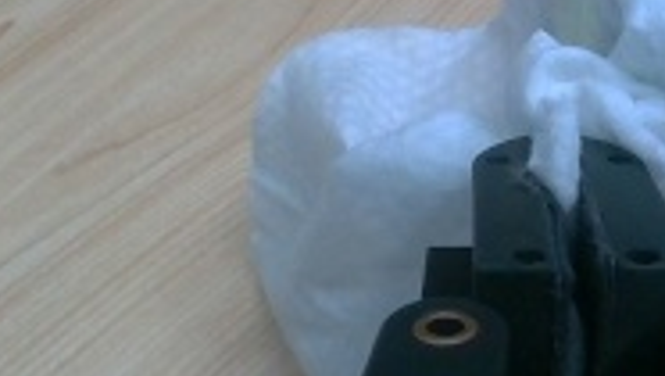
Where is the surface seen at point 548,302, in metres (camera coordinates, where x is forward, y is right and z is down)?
(0.072, 0.021, 0.011)

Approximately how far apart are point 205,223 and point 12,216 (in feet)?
0.16

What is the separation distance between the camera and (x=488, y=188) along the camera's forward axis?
0.09 m

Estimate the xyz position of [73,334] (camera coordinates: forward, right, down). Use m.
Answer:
(0.193, -0.058, 0.034)

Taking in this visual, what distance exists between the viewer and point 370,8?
23.9 centimetres

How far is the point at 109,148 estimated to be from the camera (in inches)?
8.75

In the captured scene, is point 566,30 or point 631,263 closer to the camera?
point 631,263

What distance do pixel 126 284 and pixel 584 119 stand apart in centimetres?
13.8

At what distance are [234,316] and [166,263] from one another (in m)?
0.02

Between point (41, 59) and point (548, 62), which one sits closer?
point (548, 62)

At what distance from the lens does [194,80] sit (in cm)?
23.2

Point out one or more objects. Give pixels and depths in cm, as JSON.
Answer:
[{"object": "white wipe", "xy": [580, 91], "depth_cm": 8.9}]

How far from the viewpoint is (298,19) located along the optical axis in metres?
0.24

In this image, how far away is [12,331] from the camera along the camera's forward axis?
0.20 metres

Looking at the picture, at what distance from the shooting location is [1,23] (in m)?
0.26

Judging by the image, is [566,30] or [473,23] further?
[473,23]

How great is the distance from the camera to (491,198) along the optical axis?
84 millimetres

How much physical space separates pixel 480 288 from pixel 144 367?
12.9 centimetres
